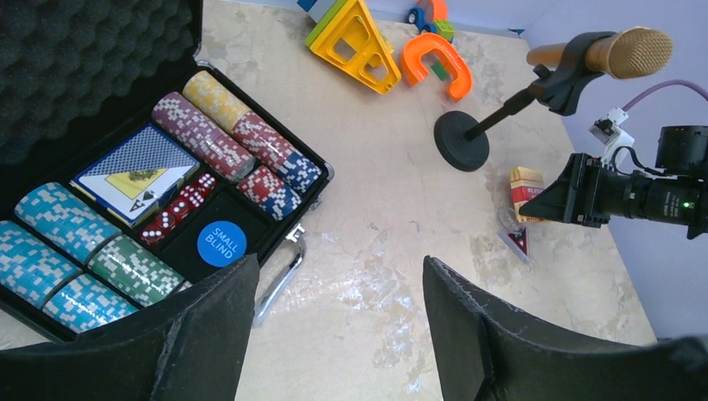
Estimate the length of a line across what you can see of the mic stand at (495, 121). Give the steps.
True size: about 23.0 cm
Endpoints: (441, 153), (587, 67)
Size in the image = sqrt((587 - 441)^2 + (153 - 67)^2) = 169 px
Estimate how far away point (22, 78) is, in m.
0.255
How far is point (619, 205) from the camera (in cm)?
47.6
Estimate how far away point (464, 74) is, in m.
0.619
